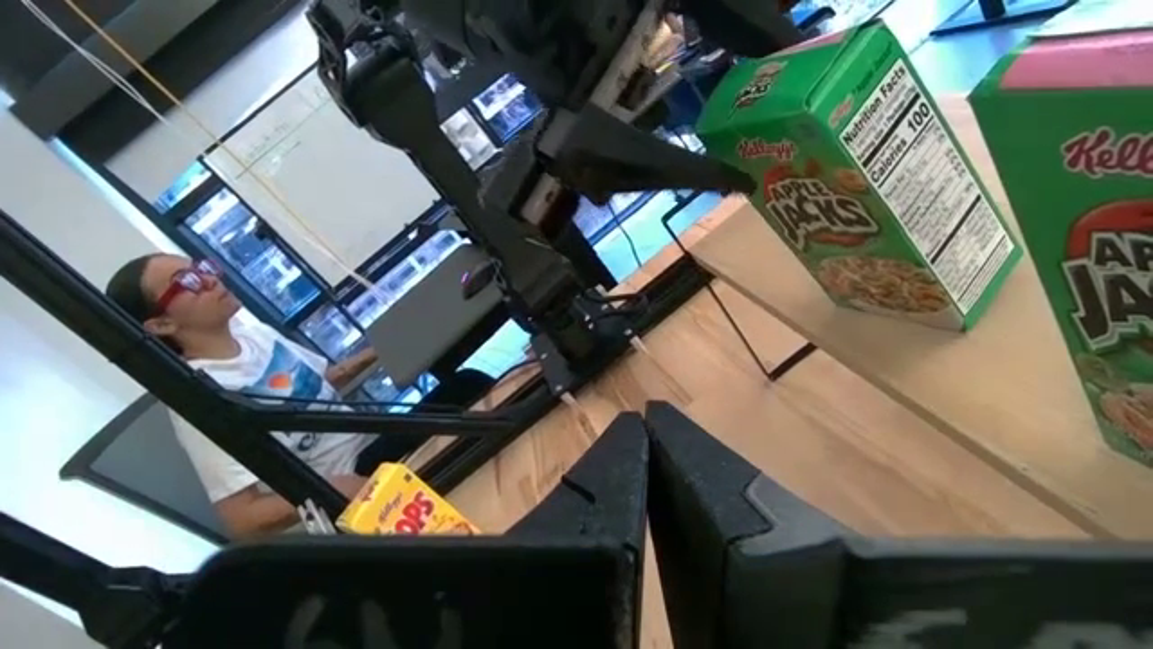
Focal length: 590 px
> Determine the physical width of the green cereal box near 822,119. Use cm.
7.4 centimetres
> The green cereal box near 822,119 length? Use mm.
131 millimetres
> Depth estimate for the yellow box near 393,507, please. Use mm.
552 millimetres
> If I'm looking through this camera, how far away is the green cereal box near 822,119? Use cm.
18.4 centimetres
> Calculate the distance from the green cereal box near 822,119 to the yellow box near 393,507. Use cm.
50.8 centimetres
